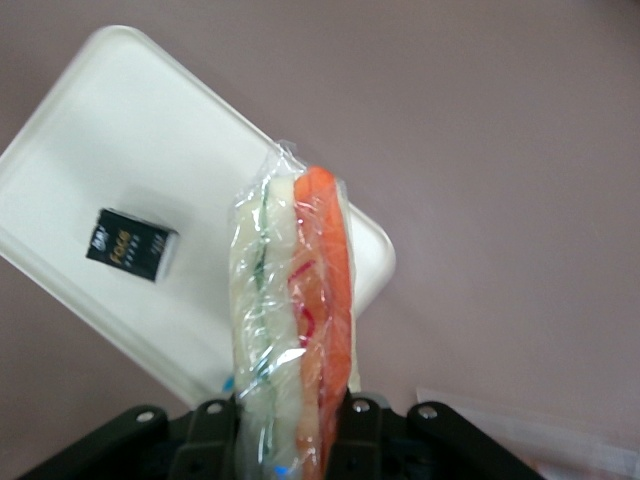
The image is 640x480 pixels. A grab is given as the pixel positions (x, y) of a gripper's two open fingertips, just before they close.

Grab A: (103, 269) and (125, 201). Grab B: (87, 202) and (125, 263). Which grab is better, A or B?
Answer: A

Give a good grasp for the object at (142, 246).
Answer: [[126, 277], [149, 209]]

